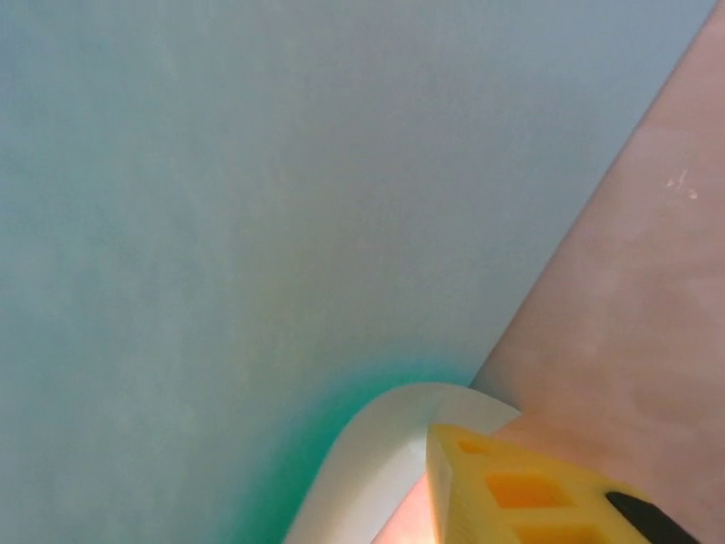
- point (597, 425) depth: 3.2 inches
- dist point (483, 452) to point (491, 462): 0.2 inches
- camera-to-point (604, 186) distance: 2.9 inches
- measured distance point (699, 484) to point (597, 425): 0.7 inches
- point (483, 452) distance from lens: 3.0 inches
